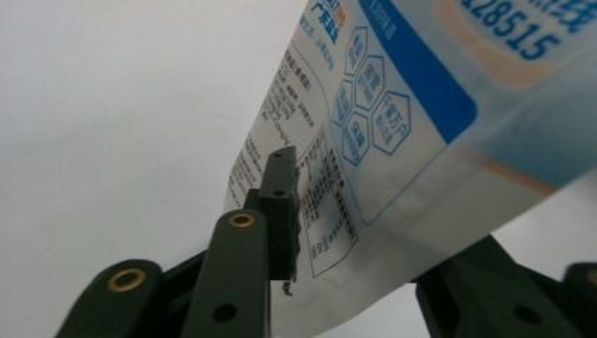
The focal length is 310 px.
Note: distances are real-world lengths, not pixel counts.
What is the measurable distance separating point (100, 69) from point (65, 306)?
5.90 inches

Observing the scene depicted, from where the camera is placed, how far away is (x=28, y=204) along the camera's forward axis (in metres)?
0.15

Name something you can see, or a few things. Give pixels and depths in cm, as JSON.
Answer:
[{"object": "pouch", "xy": [393, 120], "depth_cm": 6.3}]

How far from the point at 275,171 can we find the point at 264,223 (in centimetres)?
2.4

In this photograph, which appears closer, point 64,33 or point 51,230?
point 51,230

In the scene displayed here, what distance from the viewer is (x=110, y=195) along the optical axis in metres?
0.17

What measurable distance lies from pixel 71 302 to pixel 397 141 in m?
0.16

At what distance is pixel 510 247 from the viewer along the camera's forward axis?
25.3 centimetres

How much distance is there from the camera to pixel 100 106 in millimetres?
193

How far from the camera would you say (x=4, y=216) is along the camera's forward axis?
146 millimetres

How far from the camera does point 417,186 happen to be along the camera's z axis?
0.06 meters

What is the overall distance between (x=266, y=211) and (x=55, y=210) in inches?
5.47

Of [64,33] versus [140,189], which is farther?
[64,33]

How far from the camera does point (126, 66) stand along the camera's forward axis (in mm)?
215

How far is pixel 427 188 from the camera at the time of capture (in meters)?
0.06

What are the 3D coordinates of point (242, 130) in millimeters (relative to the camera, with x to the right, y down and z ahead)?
(-40, -28, 221)

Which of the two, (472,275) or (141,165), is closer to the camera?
(472,275)

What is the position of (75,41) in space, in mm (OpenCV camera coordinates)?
(-156, -89, 211)
